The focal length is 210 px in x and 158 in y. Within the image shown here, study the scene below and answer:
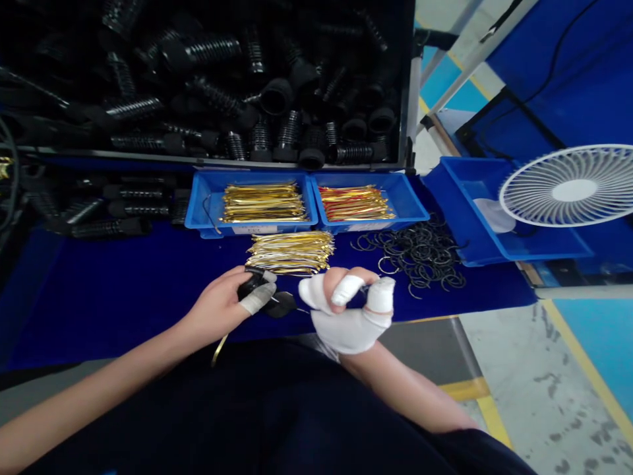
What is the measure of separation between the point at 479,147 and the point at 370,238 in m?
0.499

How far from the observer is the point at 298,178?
1.269 ft

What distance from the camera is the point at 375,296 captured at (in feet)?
0.626

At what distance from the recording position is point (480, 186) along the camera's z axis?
55.9 centimetres

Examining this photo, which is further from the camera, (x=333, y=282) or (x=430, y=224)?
(x=430, y=224)

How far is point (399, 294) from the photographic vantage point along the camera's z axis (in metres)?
0.374

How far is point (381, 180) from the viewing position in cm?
44.3

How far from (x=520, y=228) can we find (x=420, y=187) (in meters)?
0.229

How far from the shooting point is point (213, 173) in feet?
1.164

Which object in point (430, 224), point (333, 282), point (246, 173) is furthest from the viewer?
point (430, 224)

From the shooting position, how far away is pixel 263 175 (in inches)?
14.78

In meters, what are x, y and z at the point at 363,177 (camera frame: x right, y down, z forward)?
(0.095, -0.164, 0.426)

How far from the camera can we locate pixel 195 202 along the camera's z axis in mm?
317

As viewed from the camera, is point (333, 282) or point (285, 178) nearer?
point (333, 282)

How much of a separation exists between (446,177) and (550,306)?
87.95 inches

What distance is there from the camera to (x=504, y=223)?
459 millimetres

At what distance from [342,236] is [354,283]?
20.8 centimetres

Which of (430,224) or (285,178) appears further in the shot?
(430,224)

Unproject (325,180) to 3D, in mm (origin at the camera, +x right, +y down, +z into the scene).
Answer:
(17, -150, 408)

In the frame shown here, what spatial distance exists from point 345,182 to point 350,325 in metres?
0.345

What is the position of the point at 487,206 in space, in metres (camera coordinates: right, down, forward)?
(0.369, -0.089, 0.469)

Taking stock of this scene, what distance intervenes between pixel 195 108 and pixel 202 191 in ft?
0.500

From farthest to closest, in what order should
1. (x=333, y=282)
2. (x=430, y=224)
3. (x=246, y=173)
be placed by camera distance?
(x=430, y=224)
(x=246, y=173)
(x=333, y=282)
